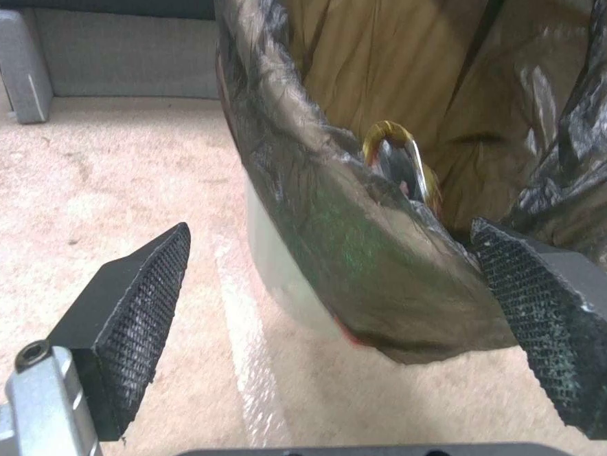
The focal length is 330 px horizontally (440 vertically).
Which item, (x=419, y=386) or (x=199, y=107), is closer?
(x=419, y=386)

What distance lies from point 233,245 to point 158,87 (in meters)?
0.479

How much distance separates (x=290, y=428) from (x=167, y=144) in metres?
0.529

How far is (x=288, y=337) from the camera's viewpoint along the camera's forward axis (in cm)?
42.8

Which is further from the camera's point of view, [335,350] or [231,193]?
[231,193]

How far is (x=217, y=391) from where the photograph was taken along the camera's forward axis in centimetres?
35.8

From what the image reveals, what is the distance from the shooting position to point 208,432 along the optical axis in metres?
0.325

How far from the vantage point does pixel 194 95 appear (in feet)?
2.788

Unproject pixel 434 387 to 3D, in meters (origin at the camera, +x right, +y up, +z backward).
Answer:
(0.163, -0.148, -0.416)

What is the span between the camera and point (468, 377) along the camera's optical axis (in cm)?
42.9

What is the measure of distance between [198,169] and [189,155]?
4.7 cm

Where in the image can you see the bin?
(353, 251)

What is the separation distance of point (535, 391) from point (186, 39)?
827 millimetres

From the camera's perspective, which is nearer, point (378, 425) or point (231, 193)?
point (378, 425)

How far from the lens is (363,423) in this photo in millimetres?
371

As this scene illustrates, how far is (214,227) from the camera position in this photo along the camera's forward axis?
54.3 centimetres

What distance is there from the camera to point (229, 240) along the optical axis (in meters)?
0.531

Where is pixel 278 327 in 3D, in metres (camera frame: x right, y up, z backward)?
(-0.033, -0.097, -0.435)
